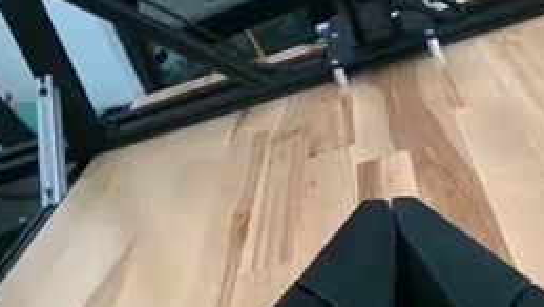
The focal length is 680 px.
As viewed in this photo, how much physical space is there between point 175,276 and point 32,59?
1.237 ft

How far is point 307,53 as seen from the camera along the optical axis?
829 mm

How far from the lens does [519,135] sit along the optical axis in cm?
49.6

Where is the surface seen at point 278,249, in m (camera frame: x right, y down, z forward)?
(0.006, 0.066, 0.481)

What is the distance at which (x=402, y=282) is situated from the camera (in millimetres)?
87

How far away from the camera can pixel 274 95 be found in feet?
2.567

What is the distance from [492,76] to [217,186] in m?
0.269

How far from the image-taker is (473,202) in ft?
1.443

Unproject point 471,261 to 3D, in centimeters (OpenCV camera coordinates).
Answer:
(2.4, 1.3, 7.9)

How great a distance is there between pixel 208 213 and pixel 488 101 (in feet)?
0.831

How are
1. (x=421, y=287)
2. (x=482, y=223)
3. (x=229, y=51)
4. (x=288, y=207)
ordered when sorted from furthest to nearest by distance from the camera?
1. (x=229, y=51)
2. (x=288, y=207)
3. (x=482, y=223)
4. (x=421, y=287)

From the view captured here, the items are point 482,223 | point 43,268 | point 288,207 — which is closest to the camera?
point 482,223

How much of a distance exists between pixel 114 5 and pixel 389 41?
1.001 feet

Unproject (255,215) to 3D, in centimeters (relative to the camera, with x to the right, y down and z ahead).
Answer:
(-1.1, 4.8, 54.0)

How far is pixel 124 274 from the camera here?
0.535m

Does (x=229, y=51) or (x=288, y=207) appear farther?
(x=229, y=51)

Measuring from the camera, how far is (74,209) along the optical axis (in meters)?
0.697

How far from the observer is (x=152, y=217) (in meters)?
0.608

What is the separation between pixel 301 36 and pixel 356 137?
1.703ft

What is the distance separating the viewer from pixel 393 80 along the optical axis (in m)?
0.691

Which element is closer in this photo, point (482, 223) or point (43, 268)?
point (482, 223)

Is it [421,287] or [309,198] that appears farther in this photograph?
[309,198]

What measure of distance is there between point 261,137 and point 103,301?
24.1 cm
